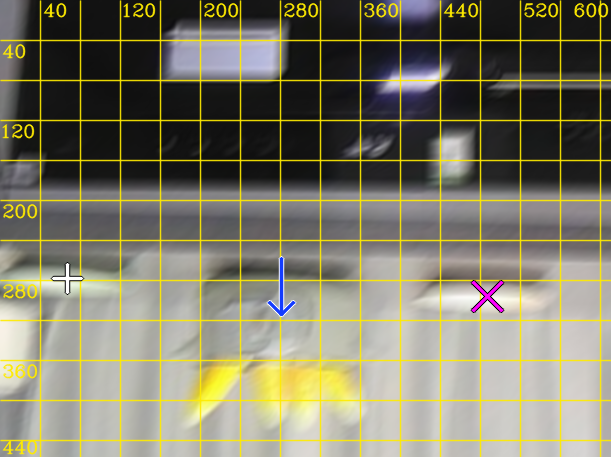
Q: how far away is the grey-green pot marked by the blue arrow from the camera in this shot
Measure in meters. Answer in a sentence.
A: The grey-green pot marked by the blue arrow is at a depth of 1.52 meters.
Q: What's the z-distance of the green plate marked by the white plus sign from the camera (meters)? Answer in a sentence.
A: From where the picture was taken, the green plate marked by the white plus sign is about 1.65 meters away.
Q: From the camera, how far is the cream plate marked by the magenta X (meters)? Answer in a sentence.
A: The camera is separated from the cream plate marked by the magenta X by 1.68 meters.
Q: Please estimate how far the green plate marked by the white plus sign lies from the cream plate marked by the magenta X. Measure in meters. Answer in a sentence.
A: Taking depth into account, the green plate marked by the white plus sign and the cream plate marked by the magenta X are 0.63 meters apart.
